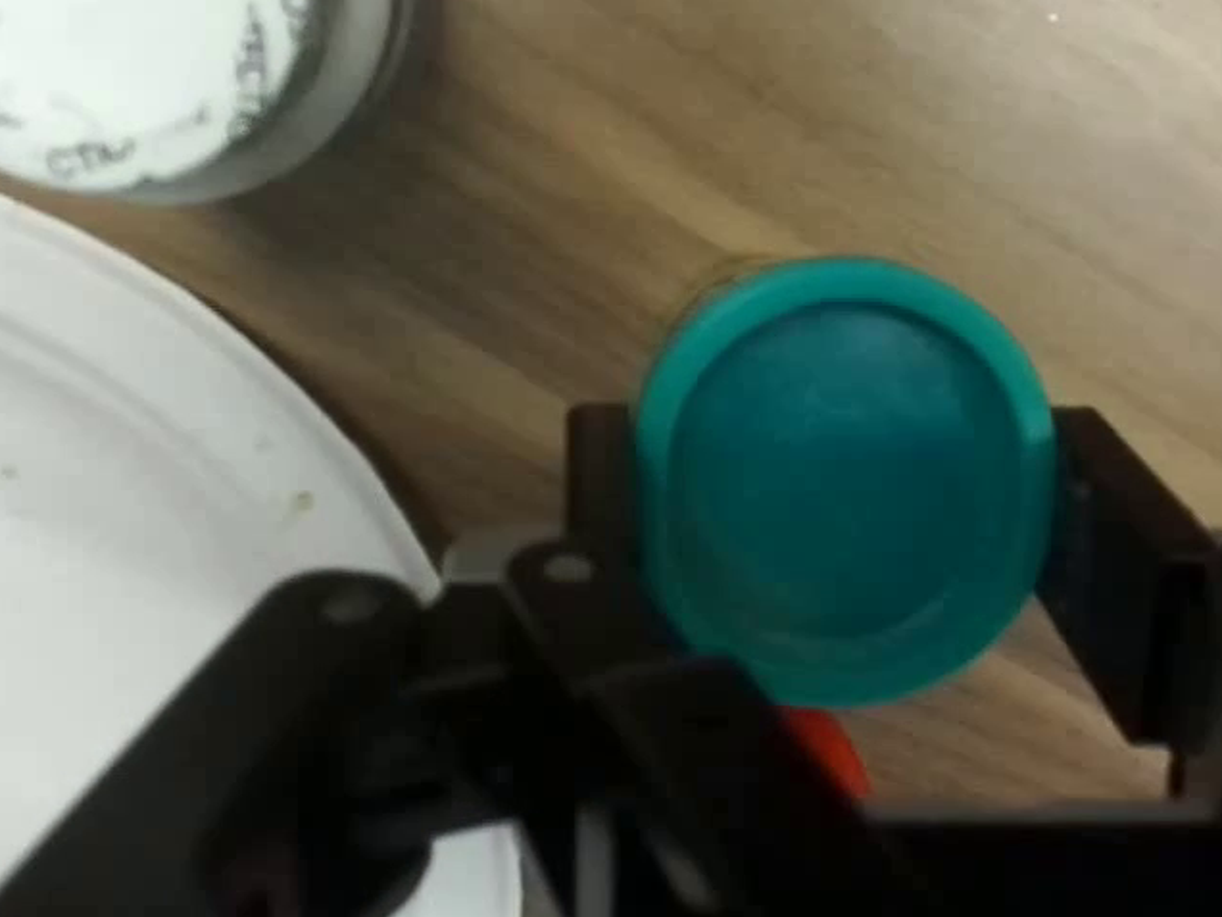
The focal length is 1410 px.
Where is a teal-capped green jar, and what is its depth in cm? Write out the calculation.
Pixel: (844, 418)
Endpoints: (846, 260), (846, 706)
Span in pixels = 706 - 260 = 446 px
Real span ≈ 5.0 cm
Distance from the camera = focal length * real span / span in pixels = 1410 * 5.0 / 446 = 15.8 cm
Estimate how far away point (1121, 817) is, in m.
0.10
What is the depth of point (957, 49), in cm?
20.5
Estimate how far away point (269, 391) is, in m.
0.19
